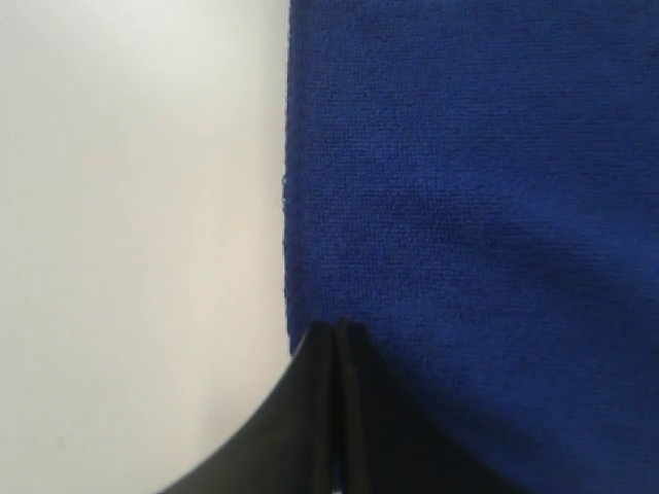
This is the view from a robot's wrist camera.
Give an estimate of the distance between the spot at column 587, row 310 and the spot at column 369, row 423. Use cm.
8.0
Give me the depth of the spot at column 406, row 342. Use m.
0.127
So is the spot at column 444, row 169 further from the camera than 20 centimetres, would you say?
No.
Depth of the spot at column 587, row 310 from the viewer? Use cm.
12.8
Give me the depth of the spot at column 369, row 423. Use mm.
75
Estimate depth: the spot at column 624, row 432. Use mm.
123
